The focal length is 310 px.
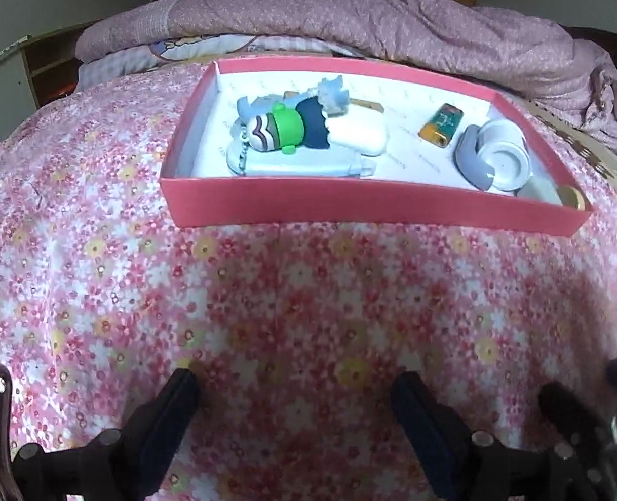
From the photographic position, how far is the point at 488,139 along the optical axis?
0.179 meters

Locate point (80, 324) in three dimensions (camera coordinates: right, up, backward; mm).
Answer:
(-109, -31, -115)

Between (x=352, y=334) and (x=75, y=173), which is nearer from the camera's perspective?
(x=352, y=334)

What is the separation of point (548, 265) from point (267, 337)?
0.183 metres

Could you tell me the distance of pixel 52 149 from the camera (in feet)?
0.598

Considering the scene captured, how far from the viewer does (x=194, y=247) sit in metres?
0.148

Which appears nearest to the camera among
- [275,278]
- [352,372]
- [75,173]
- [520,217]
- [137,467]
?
[137,467]

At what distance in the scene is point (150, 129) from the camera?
0.209 m

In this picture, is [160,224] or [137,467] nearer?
[137,467]

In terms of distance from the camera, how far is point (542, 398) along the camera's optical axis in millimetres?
110

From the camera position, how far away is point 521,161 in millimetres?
171

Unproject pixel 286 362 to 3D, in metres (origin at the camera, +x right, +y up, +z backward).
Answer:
(-0.009, -0.044, -0.117)

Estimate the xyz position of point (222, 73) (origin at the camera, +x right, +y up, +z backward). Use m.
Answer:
(-0.073, 0.160, -0.237)

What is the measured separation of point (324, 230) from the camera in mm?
158

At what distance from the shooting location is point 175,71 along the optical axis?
0.406m

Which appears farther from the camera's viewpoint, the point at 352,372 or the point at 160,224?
the point at 160,224

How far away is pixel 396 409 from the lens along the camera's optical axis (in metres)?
0.101

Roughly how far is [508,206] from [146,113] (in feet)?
0.946

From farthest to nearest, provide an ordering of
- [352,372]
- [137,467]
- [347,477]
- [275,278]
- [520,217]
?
[520,217], [275,278], [352,372], [347,477], [137,467]

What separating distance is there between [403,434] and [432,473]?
0.122ft

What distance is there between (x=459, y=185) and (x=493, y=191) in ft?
0.104

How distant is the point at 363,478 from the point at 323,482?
0.051ft

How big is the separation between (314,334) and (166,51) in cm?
78.4
